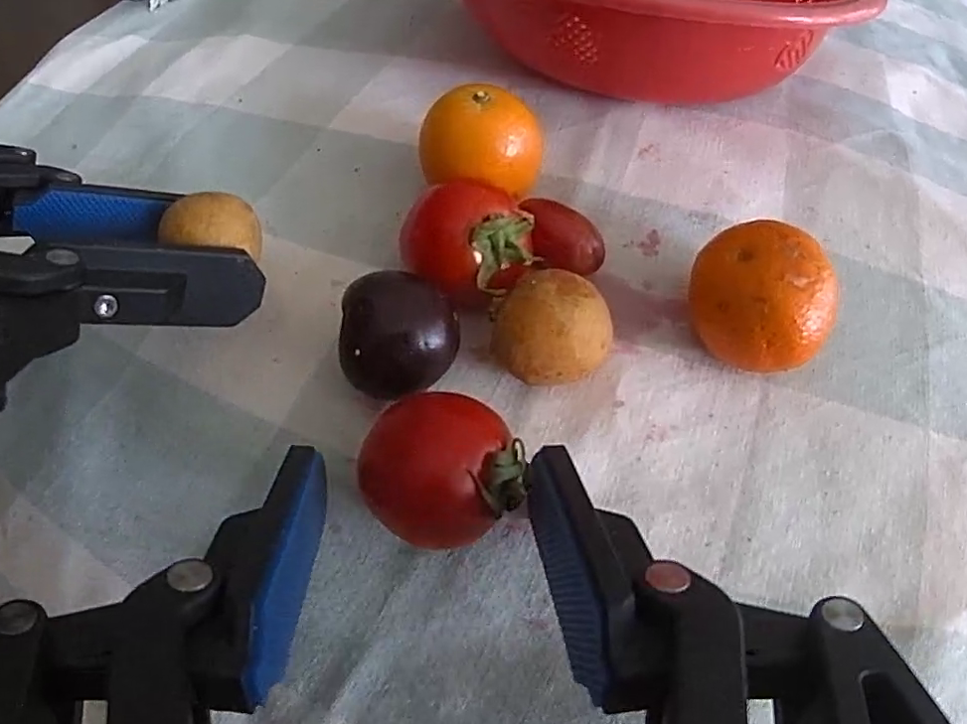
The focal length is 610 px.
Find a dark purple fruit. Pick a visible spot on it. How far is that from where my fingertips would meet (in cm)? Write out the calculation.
Where the fingertips would meet: at (429, 476), depth ≈ 12.9 cm
Dark purple fruit: at (399, 335), depth ≈ 13.3 cm
Ahead = object depth − fingertip depth = 13.3 − 12.9 = 0.4 cm
Right of the fingertips ≈ -0.7 cm
Down from the fingertips ≈ -3.1 cm
Total distance = √(ahead² + right² + down²) = √(0.4² + (-0.7)² + (-3.1)²) = 3.2 cm
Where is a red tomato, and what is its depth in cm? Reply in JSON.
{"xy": [435, 471], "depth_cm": 11.0}
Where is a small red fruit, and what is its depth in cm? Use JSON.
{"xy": [564, 237], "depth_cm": 15.4}
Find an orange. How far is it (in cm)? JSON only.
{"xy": [480, 141], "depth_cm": 15.8}
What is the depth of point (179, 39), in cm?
28.9
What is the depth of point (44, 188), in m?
0.138
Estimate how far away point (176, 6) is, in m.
0.320
